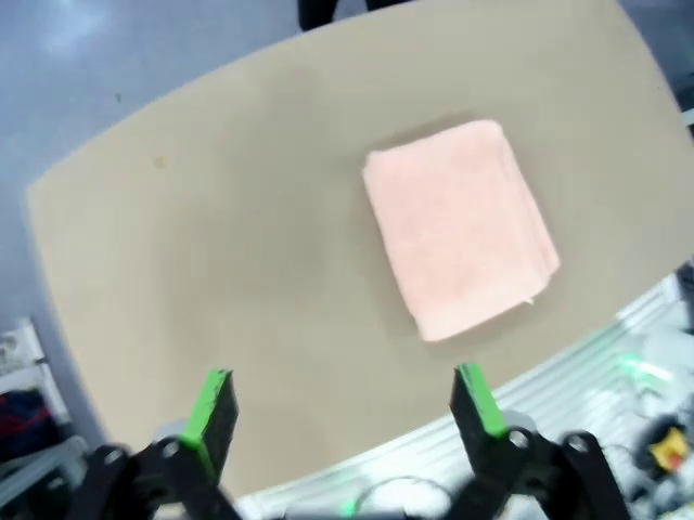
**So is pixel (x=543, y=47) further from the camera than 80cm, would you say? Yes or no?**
No

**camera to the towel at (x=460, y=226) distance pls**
About 46.7cm

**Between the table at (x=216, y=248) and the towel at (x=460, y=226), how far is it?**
About 31.8cm

